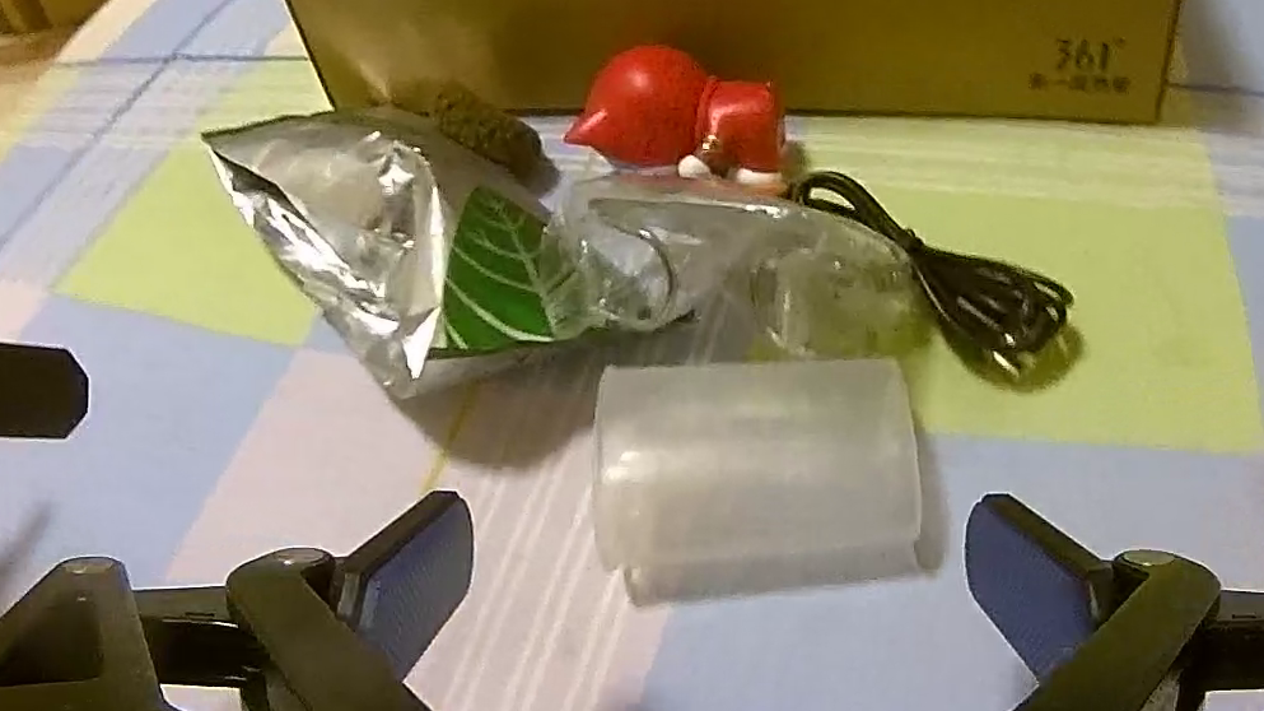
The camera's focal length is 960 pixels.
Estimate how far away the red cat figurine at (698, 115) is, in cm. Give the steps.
Actual size ≈ 6.5 cm
Edges: (590, 92), (782, 134)
Apparent size = √((782 - 590)² + (134 - 92)²) = 197 px
Distance = focal length × actual size / apparent size = 960 × 6.5 / 197 = 31.7 cm
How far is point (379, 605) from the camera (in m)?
0.097
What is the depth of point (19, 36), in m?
1.203
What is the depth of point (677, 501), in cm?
21.1
